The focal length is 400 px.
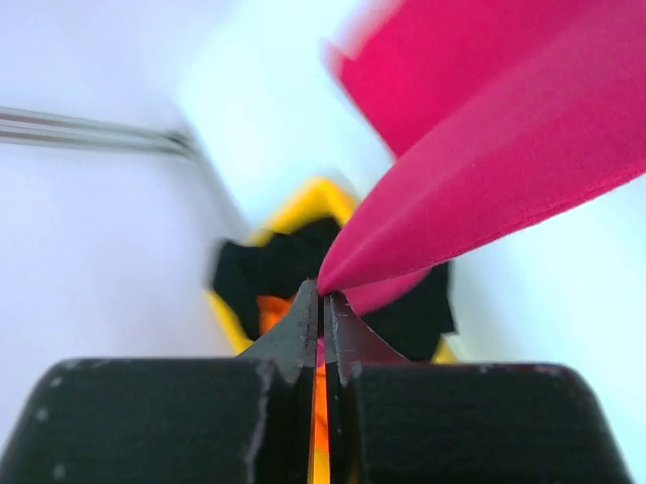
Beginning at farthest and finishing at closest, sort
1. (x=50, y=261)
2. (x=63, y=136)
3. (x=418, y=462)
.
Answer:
(x=63, y=136), (x=50, y=261), (x=418, y=462)

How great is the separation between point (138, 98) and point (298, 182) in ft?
0.886

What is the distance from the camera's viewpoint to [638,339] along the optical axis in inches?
12.28

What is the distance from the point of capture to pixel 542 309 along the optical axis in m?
0.351

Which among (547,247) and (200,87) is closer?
(547,247)

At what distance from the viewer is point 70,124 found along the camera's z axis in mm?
520

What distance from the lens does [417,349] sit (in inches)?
14.00

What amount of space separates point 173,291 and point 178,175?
0.226m

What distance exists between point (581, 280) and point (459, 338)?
12.4 cm

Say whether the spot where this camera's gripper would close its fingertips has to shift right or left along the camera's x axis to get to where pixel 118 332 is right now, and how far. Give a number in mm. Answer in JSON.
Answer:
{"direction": "left", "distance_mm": 216}

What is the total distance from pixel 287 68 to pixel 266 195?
16.2 centimetres

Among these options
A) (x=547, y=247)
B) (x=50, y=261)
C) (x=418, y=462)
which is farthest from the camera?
(x=50, y=261)

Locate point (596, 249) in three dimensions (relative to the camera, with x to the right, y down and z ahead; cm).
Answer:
(23.0, 0.7, 32.2)

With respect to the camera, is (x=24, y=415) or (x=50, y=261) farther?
(x=50, y=261)

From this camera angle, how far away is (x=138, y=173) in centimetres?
58.1

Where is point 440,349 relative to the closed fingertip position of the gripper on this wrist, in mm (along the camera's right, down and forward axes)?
(120, 89, 238)

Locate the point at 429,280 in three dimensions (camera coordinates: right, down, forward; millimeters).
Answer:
(100, 36, 362)

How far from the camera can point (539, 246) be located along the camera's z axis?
349mm

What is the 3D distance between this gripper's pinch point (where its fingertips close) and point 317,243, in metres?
0.281

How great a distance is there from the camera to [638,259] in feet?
1.005

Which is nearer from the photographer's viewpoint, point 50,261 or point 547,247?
point 547,247

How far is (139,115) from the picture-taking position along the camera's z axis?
1.922ft

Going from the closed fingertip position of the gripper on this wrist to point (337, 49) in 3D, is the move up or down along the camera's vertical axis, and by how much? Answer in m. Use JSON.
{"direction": "up", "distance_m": 0.238}

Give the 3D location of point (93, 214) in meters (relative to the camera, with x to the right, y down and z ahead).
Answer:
(-0.284, -0.034, 0.487)

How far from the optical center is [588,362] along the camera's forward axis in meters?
0.332

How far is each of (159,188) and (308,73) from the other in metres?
0.287
